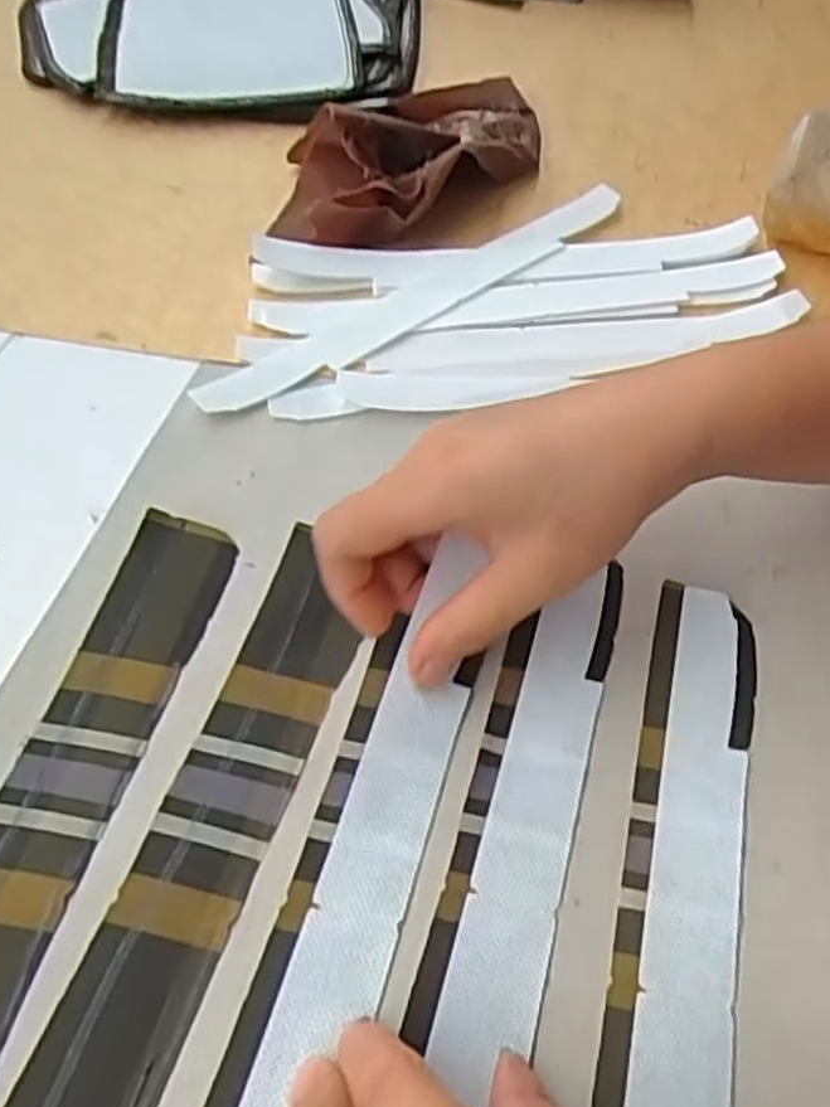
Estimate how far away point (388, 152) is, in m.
0.49
